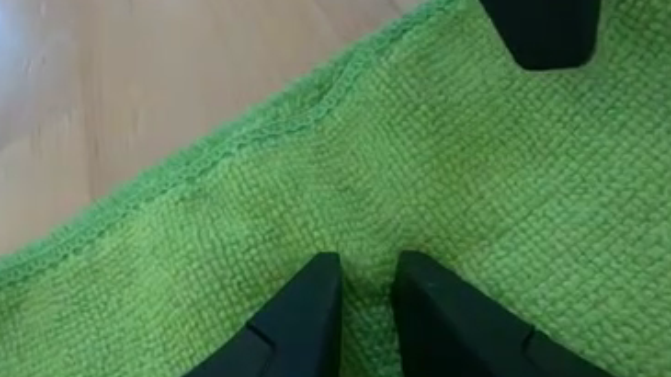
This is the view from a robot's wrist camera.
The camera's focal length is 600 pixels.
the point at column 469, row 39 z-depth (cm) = 12
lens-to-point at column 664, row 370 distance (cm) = 9
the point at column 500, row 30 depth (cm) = 11
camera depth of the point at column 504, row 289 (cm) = 10
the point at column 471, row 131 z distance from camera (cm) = 12
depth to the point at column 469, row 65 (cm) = 12
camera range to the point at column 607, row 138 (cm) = 11
